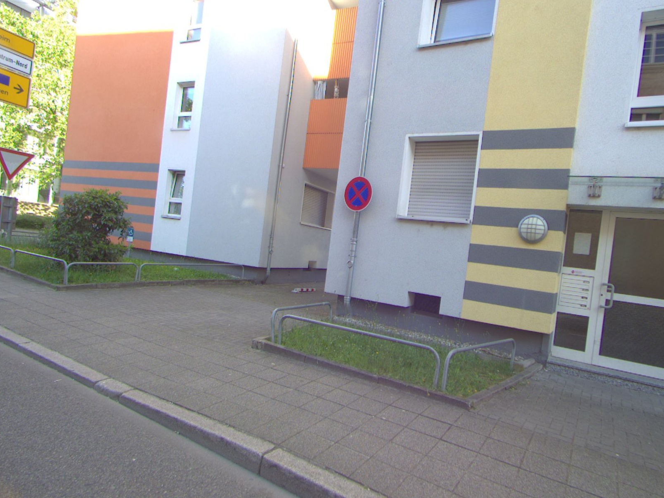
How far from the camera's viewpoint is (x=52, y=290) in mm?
8255

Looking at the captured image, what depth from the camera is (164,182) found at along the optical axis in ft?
46.2

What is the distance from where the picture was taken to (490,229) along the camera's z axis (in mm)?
6027

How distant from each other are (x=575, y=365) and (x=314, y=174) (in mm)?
10266

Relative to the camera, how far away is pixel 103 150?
15.7 meters

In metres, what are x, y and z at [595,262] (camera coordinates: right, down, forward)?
(3.77, 0.19, 5.61)

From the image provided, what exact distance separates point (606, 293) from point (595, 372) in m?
1.07

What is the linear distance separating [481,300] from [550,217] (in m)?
1.50

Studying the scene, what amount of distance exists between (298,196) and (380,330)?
25.2ft

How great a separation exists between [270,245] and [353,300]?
539 cm

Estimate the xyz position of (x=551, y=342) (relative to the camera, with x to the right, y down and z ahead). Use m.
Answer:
(3.15, 1.28, 5.63)

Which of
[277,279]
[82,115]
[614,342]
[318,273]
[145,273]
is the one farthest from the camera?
[82,115]

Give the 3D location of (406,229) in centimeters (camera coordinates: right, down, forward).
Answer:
(125, -32, 676)

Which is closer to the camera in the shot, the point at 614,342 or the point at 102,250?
the point at 614,342

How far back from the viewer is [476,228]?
6129 mm

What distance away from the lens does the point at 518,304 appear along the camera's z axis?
5692 millimetres

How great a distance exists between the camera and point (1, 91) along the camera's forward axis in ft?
33.4

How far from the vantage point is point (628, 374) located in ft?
17.0

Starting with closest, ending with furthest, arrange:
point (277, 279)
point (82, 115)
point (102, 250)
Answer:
point (102, 250)
point (277, 279)
point (82, 115)

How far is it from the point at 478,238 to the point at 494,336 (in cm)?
146

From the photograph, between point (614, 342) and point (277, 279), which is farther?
point (277, 279)

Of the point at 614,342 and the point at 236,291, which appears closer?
the point at 614,342

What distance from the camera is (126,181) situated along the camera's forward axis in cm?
1498
